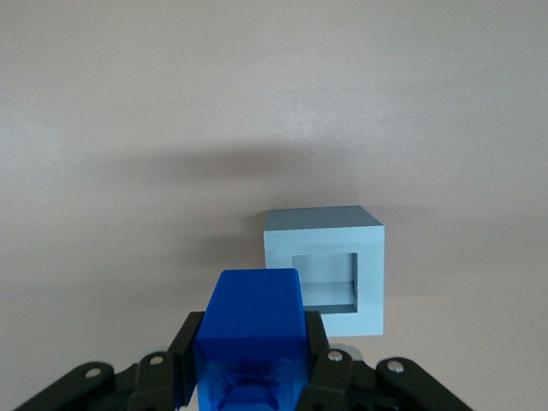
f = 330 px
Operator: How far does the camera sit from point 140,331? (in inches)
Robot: approx. 13.9 inches
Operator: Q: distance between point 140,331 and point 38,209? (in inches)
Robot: approx. 6.4 inches
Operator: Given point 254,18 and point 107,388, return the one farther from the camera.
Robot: point 254,18
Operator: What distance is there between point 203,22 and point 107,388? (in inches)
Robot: approx. 11.5 inches
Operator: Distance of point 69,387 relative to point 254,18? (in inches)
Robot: approx. 11.7 inches
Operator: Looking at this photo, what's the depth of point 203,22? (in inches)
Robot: approx. 11.5 inches
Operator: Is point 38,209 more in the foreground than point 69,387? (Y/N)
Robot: N
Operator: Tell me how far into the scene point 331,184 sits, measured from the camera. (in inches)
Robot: approx. 12.6 inches
